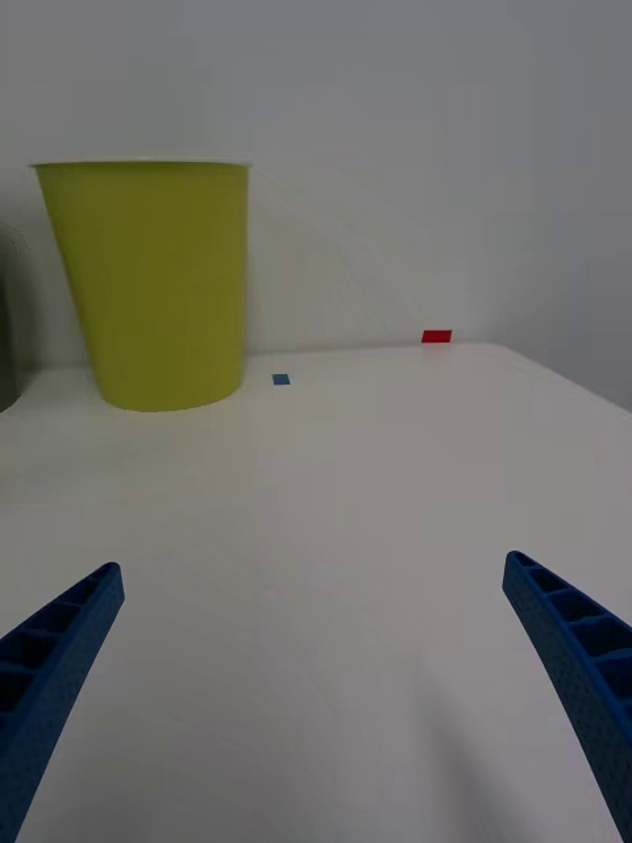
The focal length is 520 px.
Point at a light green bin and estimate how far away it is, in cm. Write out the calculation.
Pixel: (152, 289)
Endpoints: (141, 161), (141, 411)
Apparent span = 411 - 161 = 250 px
Actual span ≈ 22.9 cm
Distance from the camera = focal length · actual span / apparent span = 520 · 22.9 / 250 = 47.6 cm
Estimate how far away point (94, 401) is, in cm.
54.7
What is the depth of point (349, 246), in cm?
65.1
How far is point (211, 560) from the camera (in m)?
0.314
